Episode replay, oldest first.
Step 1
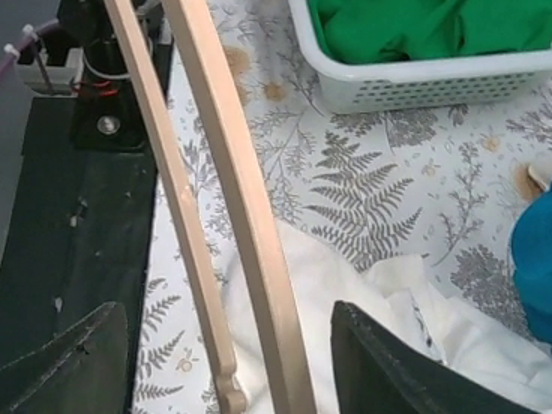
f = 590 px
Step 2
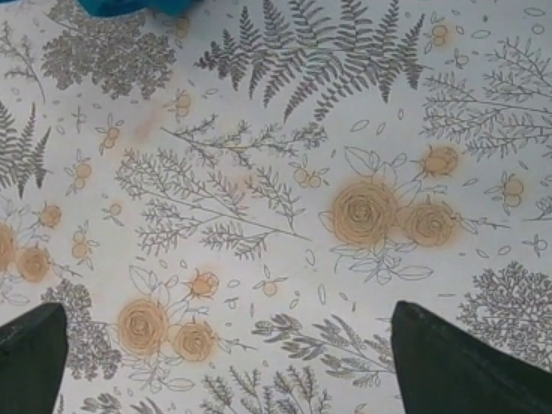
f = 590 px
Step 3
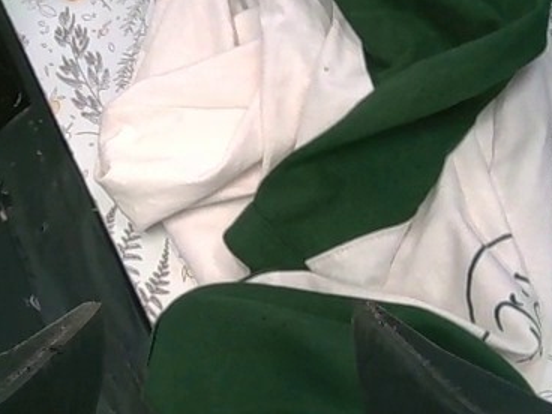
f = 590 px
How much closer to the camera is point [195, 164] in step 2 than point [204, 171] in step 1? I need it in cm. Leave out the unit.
10.6
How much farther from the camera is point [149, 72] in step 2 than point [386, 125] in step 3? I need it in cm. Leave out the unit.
15.3
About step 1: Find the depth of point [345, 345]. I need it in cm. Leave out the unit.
12.8
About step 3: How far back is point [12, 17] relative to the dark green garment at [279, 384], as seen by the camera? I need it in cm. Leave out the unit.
24.6
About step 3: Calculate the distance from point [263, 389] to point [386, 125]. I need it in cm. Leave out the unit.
13.8
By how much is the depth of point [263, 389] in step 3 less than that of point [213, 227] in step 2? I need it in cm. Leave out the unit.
17.9
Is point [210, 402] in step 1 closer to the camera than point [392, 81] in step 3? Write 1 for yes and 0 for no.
0
